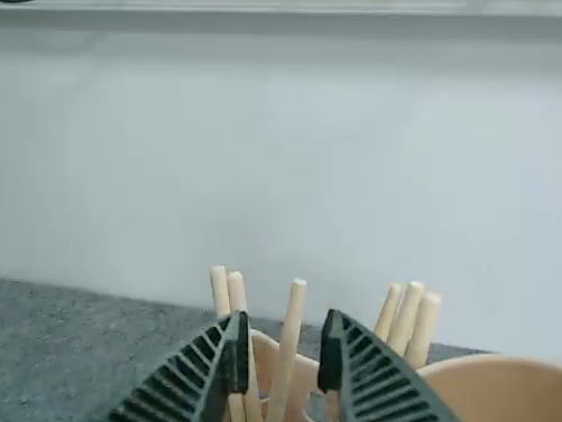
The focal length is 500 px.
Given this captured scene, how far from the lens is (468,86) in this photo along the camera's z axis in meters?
0.290

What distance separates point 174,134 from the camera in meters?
0.359

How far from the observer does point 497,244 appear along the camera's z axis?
0.338 meters

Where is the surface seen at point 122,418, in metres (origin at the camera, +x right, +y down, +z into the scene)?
(-0.028, 0.036, 0.087)

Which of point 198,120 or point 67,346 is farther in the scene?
point 67,346

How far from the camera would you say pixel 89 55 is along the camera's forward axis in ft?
1.128

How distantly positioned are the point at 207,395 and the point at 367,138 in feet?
0.820

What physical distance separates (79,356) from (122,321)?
0.046 meters

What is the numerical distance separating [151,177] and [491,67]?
243 mm

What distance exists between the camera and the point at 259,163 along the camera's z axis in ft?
1.160

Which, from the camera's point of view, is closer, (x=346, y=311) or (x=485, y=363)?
(x=485, y=363)

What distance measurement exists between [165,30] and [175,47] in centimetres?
1.1

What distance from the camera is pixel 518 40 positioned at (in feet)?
0.886

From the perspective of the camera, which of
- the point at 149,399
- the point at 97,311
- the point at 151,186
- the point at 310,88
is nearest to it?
the point at 149,399

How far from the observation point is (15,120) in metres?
0.389

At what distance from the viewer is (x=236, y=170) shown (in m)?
0.361

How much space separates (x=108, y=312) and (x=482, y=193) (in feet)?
1.036

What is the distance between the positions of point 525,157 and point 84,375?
0.337 metres

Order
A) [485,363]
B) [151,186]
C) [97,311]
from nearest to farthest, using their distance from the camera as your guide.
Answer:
1. [485,363]
2. [151,186]
3. [97,311]

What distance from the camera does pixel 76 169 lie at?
0.399 meters

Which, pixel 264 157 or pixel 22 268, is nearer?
pixel 264 157

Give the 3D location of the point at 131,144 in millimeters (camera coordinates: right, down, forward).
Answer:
(-110, -48, 373)

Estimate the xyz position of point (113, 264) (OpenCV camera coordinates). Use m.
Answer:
(-0.147, 0.047, 0.442)
